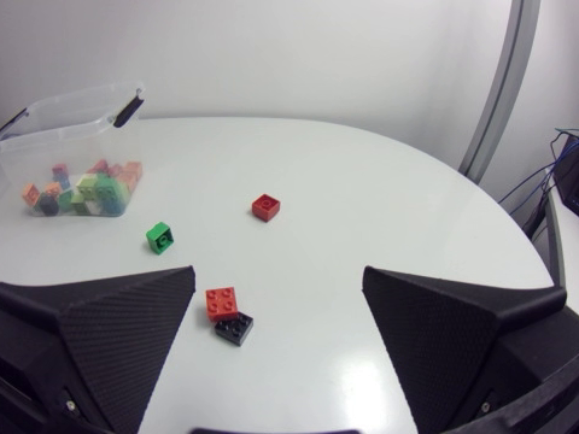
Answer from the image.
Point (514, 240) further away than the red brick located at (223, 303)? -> yes
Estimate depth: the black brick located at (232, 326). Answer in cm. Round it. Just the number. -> 27
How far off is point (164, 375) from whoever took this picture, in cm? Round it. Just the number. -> 24
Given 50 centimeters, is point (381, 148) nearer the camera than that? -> no
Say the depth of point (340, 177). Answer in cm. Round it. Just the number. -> 52
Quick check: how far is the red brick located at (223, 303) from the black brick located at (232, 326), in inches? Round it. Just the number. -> 1
